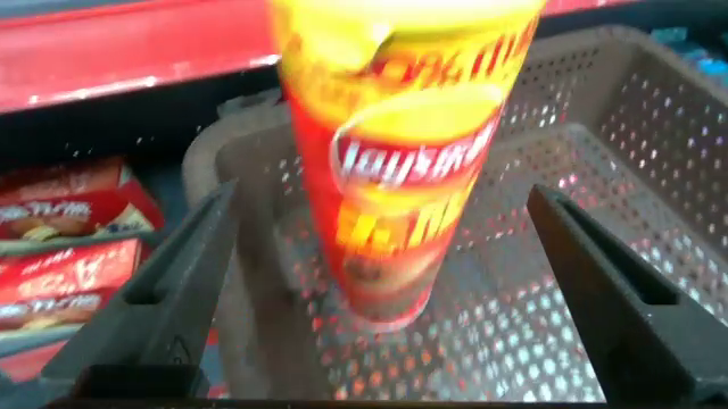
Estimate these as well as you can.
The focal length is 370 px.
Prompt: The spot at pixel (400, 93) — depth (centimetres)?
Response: Somewhere near 8 cm.

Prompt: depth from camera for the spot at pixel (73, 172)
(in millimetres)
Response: Estimated at 491 mm.

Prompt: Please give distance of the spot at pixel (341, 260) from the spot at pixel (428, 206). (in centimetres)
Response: 6 cm or so.

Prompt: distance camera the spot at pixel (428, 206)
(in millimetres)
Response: That's 120 mm.

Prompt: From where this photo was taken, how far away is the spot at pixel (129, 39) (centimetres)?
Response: 18 cm from the camera.

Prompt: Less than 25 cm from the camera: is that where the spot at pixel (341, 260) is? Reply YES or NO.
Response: YES.

